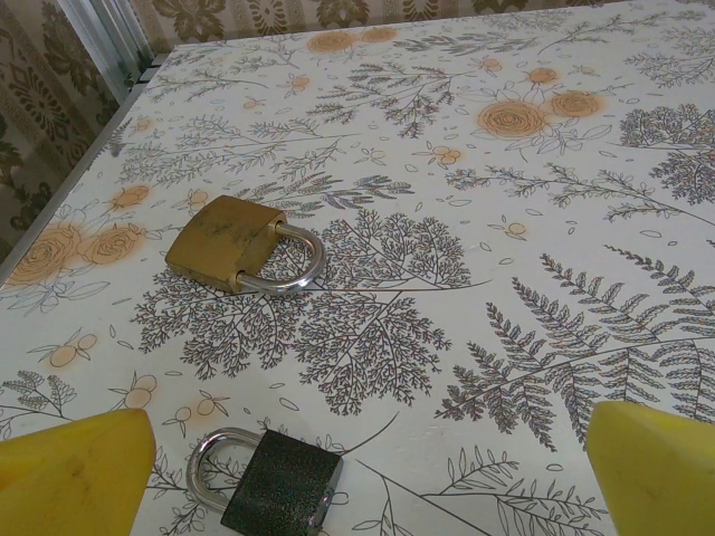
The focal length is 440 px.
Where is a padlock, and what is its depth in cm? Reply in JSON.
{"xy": [230, 240], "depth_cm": 20.1}
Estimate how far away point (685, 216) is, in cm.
20.1
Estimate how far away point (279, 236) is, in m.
0.22
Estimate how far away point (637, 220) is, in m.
0.20
